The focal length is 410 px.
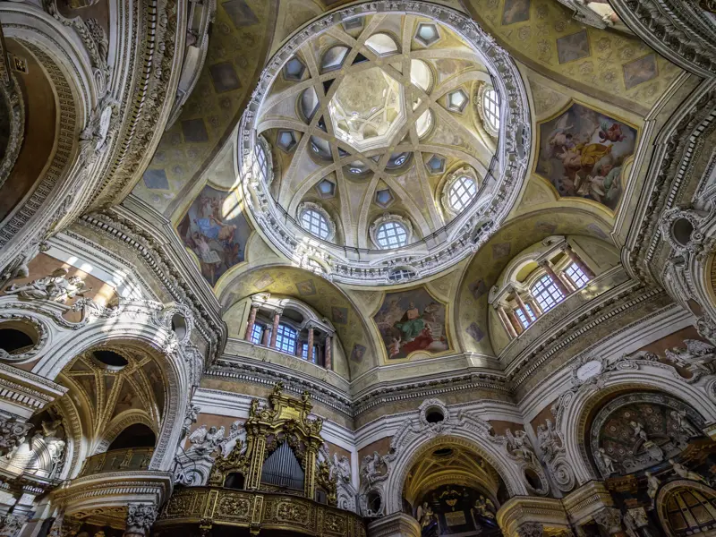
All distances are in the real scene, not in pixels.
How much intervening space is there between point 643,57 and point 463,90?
10.2 meters

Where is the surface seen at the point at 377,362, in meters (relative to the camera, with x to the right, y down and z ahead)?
(0.79, 3.86, 16.95)

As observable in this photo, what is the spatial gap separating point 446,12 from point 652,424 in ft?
47.6

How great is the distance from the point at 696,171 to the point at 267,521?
13.7 meters

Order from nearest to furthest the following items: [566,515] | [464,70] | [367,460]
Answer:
[566,515], [367,460], [464,70]

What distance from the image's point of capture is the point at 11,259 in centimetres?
747

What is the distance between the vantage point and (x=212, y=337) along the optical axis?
12820mm

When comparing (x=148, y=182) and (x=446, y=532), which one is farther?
(x=446, y=532)

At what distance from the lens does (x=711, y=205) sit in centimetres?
936

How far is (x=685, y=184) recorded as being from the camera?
10.2 m

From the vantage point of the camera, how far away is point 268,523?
10250 mm

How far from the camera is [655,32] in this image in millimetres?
9117

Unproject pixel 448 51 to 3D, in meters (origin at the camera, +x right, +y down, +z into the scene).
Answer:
(4.08, -9.74, 18.44)

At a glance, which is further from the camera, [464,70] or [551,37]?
[464,70]

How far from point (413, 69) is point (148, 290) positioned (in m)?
17.4

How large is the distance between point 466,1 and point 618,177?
24.6ft

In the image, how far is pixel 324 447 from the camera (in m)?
13.6

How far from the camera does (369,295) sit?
1811 cm

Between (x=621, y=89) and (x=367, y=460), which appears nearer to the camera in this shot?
(x=621, y=89)

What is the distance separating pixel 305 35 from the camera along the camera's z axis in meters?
14.4

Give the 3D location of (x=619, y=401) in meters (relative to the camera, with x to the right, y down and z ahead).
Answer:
(7.77, 3.94, 12.19)

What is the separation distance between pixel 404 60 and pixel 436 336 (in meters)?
13.3

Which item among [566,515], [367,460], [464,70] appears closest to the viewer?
[566,515]
